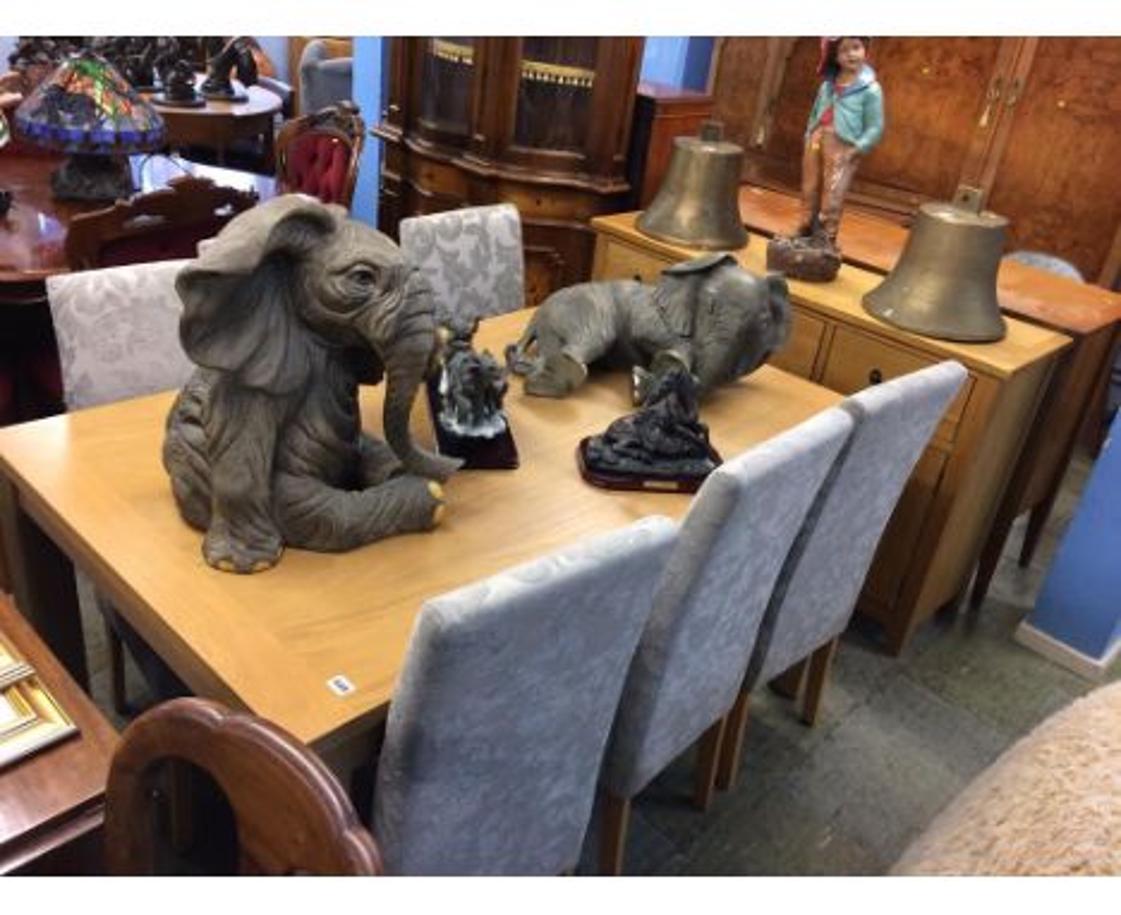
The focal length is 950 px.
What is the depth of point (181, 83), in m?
4.230
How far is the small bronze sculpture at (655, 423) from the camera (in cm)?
170.1
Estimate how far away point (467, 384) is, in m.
1.704
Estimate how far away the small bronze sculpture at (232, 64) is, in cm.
444.5
